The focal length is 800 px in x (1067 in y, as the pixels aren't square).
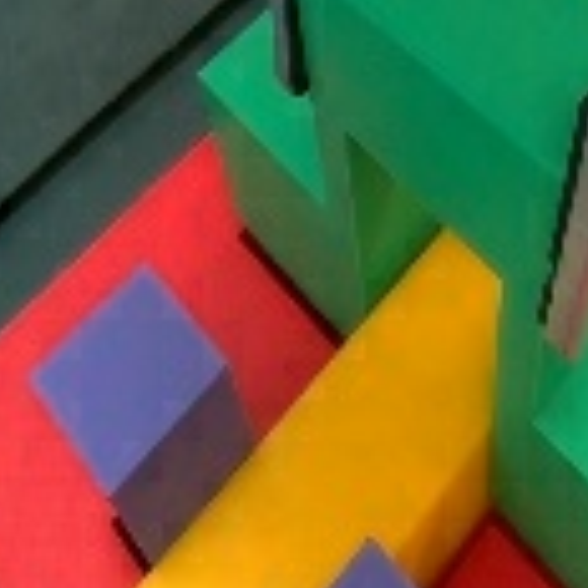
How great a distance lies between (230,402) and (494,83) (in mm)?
75

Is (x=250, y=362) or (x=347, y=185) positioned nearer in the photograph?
(x=347, y=185)

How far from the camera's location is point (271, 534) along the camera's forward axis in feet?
0.554

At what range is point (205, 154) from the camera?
264mm

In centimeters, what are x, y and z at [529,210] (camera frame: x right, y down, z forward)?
(3.7, -1.0, 12.3)

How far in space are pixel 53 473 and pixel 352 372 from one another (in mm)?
90

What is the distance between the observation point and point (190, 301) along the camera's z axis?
239 mm

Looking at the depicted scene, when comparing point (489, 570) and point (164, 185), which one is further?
point (164, 185)

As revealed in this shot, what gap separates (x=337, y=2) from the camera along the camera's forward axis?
14.2 centimetres

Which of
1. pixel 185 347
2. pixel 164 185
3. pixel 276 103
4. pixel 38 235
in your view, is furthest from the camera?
pixel 38 235

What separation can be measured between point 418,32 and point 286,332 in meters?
0.107

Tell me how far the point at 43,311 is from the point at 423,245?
0.381ft

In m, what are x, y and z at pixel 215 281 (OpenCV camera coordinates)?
(-0.023, -0.003, 0.240)

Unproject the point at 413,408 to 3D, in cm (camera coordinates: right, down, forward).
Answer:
(2.7, 1.9, 17.5)

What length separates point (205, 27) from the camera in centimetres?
37.7

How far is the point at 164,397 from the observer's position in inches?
6.31

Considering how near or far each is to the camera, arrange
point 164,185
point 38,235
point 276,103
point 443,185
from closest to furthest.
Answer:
point 443,185
point 276,103
point 164,185
point 38,235

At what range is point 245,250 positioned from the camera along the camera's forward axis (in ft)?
0.800

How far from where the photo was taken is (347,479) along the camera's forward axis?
17.1cm

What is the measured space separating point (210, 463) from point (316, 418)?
2.5 centimetres

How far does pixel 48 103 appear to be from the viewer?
344 millimetres

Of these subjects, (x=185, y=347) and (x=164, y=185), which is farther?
(x=164, y=185)

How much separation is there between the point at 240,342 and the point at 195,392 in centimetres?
7.0
